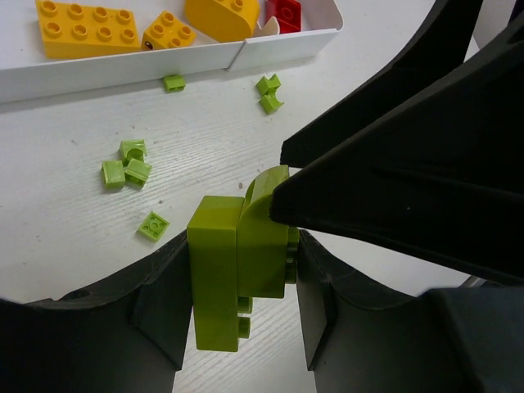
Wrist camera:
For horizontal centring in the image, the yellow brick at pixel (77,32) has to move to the right.
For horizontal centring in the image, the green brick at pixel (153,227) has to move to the right.
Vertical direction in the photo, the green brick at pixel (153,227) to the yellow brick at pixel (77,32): up.
